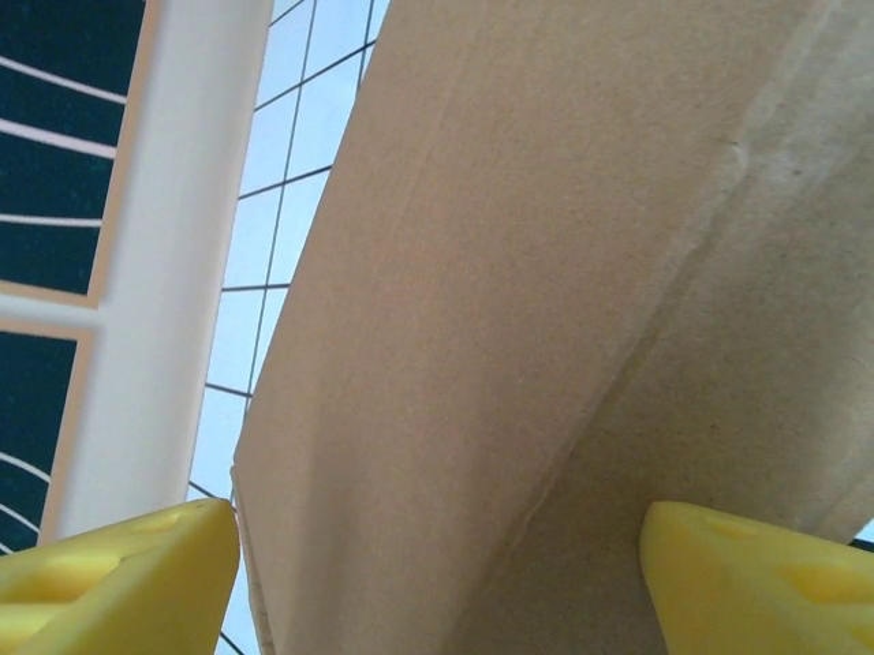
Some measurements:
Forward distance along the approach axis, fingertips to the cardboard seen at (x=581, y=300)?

0.023 m

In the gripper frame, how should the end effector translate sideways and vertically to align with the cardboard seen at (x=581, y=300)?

0.025 m to the right, then 0.033 m up

